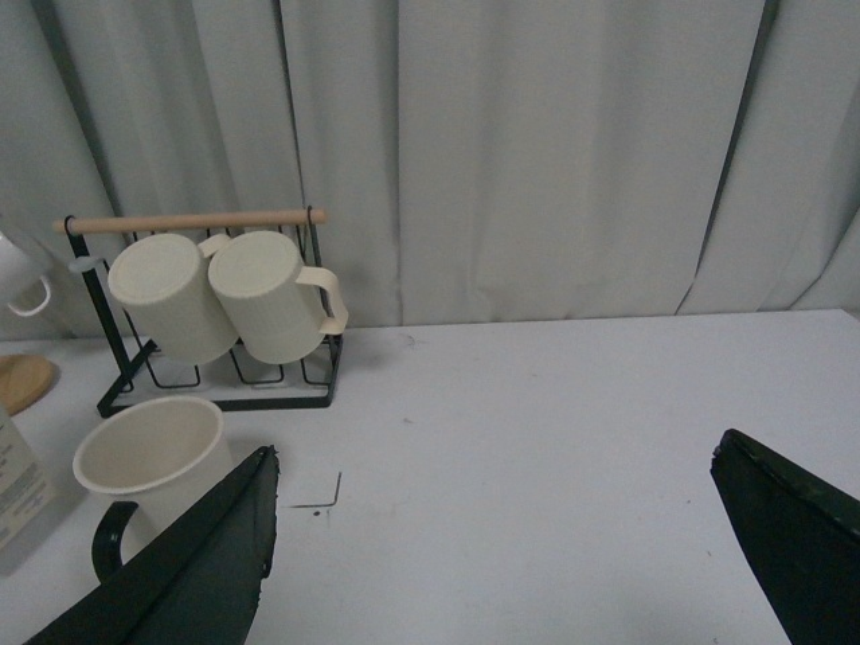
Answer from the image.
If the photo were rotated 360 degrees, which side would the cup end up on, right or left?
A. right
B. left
B.

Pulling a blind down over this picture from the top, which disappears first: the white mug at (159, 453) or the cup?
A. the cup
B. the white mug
A.

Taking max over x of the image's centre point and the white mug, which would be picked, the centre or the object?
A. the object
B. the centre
B.

